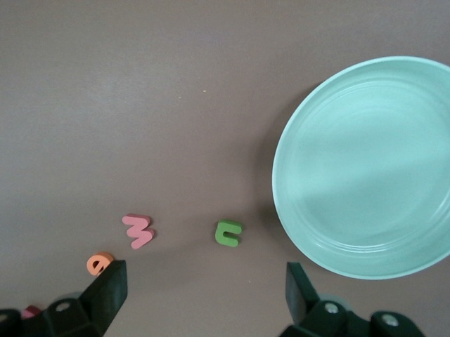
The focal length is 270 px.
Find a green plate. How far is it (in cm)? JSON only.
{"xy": [365, 169], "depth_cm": 25.5}
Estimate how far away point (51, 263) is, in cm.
28.8
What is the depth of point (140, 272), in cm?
28.7
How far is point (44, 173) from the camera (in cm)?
27.0
